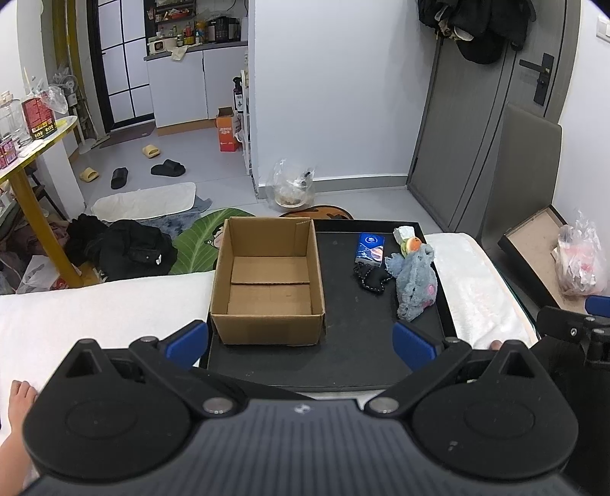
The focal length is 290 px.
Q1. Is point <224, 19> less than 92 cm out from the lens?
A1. No

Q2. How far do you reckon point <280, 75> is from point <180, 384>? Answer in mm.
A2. Approx. 1250 mm

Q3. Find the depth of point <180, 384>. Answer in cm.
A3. Approx. 6.6 cm

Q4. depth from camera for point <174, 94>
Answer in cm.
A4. Approx. 186.8 cm

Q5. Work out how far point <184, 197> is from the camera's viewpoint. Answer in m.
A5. Approx. 1.420 m

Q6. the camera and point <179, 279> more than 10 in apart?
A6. Yes

